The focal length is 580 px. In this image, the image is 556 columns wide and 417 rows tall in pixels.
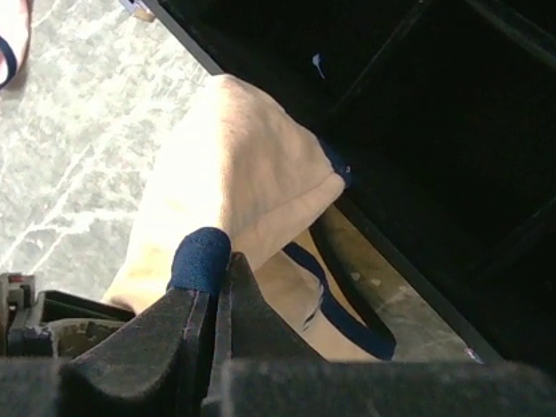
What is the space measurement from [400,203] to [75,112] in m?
0.271

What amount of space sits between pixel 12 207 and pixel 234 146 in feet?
1.136

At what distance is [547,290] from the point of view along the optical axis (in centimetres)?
23.5

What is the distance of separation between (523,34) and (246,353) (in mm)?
160

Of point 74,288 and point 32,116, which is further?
point 32,116

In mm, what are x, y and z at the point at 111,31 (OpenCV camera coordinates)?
(-114, -121, 386)

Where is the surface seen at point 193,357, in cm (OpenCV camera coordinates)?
(-1.2, 2.1, 8.2)

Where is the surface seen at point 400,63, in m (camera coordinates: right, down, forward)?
(0.047, -0.057, 0.228)

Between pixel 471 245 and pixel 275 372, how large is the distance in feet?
0.730

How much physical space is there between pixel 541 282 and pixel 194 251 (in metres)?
0.166

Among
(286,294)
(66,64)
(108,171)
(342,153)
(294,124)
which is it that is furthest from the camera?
(66,64)

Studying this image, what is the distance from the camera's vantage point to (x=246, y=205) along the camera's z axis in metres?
0.158

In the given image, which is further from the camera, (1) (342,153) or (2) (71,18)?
(2) (71,18)

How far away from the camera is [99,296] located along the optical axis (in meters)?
0.386

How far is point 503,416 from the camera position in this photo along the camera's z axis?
3.2cm

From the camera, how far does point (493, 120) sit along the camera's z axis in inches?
9.72

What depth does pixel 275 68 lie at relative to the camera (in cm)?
27.4

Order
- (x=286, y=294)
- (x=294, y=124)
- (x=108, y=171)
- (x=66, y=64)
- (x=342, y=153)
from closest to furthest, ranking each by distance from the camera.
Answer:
(x=294, y=124) → (x=286, y=294) → (x=342, y=153) → (x=108, y=171) → (x=66, y=64)

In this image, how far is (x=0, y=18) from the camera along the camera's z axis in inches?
17.59

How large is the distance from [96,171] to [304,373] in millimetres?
381

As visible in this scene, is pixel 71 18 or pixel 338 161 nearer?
pixel 338 161

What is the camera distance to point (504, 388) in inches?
1.32

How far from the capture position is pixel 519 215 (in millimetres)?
241
